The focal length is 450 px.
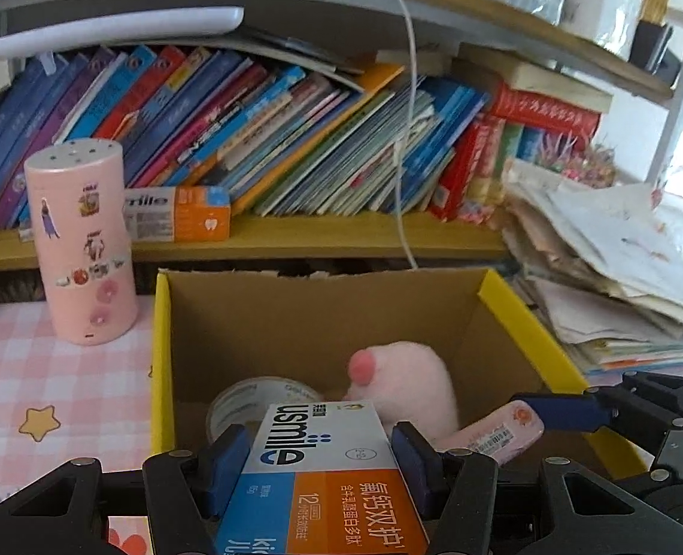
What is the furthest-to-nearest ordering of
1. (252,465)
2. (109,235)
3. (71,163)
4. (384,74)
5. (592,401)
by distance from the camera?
(384,74) → (109,235) → (71,163) → (592,401) → (252,465)

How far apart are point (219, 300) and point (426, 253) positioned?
31.6 cm

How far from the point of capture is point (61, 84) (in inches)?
14.39

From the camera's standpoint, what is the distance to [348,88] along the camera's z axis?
0.47 metres

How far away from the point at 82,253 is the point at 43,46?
18.1 cm

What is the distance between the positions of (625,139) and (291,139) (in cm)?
51.9

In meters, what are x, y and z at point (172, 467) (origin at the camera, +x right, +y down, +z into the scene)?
(-0.037, 0.041, 0.086)

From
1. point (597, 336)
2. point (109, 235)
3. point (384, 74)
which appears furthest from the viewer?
point (384, 74)

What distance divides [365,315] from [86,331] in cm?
24.0

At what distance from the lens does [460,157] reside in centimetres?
55.1

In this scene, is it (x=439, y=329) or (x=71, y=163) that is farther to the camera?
(x=439, y=329)

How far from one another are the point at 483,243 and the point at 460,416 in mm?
278

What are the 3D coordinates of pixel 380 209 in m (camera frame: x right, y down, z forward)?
(0.050, -0.088, 0.577)

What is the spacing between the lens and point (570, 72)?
0.56m

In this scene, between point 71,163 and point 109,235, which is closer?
point 71,163

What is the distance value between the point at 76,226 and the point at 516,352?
13.27 inches

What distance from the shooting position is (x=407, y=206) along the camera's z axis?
1.890 feet

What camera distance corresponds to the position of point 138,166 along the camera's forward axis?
0.44m

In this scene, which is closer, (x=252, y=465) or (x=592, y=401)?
(x=252, y=465)

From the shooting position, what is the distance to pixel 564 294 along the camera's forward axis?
44.6 centimetres

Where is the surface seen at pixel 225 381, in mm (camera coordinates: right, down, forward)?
(-84, 75, 311)

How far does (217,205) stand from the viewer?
441 millimetres

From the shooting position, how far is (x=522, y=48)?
513mm
